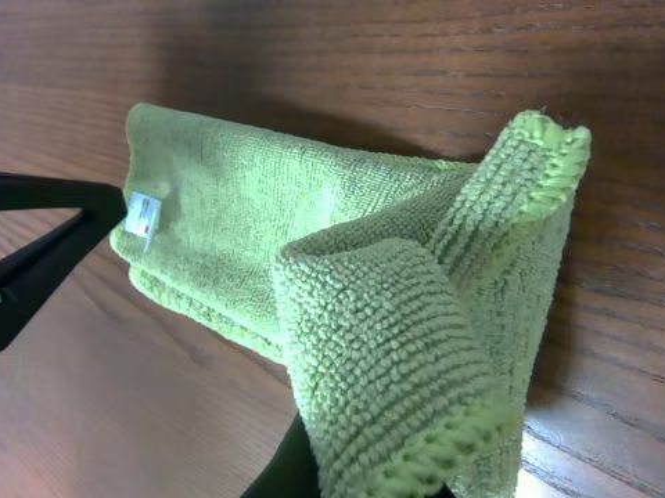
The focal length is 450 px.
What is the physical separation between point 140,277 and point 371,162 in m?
0.15

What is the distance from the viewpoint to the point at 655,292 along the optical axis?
0.405 feet

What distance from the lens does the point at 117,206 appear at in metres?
0.21

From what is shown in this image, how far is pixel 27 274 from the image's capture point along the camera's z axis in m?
0.18

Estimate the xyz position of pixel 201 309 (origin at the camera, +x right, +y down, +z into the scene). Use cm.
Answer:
(-6.3, 2.9, 21.8)

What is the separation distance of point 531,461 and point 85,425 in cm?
30.5

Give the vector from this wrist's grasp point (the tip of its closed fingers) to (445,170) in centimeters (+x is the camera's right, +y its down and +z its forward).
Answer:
(3.4, -6.0, 5.1)

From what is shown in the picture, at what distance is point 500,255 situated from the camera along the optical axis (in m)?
0.10

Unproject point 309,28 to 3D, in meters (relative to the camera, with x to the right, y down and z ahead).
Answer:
(-0.009, -0.089, 0.181)

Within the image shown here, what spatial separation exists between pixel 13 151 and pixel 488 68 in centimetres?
35.4

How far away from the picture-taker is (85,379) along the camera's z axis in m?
0.32

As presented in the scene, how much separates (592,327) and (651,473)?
0.04 meters

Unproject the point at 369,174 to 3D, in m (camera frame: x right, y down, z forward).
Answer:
(0.013, -0.026, 0.157)

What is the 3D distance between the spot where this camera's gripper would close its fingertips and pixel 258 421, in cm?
14.2

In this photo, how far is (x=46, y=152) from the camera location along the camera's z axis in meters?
0.32

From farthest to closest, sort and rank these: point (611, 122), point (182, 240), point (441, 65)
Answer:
1. point (182, 240)
2. point (441, 65)
3. point (611, 122)

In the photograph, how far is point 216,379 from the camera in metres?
0.24

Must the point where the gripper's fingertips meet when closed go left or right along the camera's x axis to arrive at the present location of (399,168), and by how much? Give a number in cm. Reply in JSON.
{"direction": "right", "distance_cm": 2.0}

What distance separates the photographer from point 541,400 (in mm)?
144

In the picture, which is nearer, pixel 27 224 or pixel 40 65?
pixel 40 65

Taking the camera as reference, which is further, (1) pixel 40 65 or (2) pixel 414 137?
(1) pixel 40 65

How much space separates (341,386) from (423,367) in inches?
0.48

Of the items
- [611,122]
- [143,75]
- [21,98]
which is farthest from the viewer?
[21,98]

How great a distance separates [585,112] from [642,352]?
0.07 metres

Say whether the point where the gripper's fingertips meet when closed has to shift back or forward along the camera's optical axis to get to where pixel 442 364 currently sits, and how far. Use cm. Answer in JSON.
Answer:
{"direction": "back", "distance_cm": 3.0}

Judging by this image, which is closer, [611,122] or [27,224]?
[611,122]

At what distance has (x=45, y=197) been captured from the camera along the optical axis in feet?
0.58
